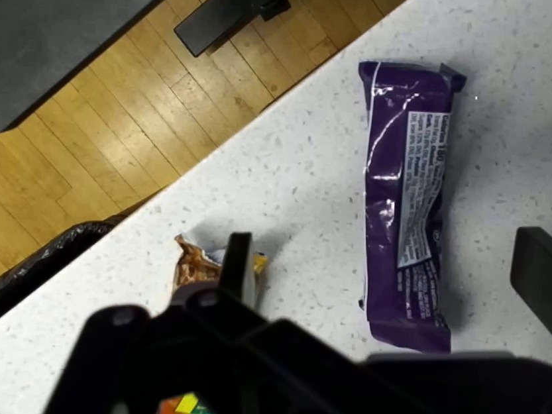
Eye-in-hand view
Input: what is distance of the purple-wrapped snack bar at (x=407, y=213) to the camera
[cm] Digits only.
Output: 21.2
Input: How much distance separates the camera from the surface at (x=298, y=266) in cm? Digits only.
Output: 25.8
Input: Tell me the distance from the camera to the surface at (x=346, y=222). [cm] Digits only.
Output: 24.7
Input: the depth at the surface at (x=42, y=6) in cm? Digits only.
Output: 27.8
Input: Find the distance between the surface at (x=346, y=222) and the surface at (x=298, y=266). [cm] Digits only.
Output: 3.5
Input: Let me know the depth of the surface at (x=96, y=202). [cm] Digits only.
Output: 118.9
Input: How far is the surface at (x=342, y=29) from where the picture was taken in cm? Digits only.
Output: 101.7
